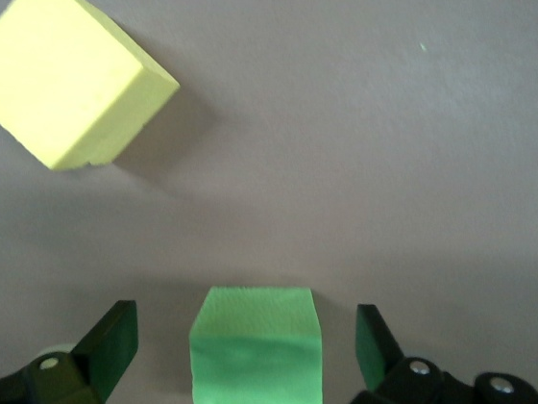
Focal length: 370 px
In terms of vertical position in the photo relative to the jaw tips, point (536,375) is further down.
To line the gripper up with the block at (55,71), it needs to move 8.2 cm to the left.
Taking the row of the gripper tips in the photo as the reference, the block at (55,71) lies above it.
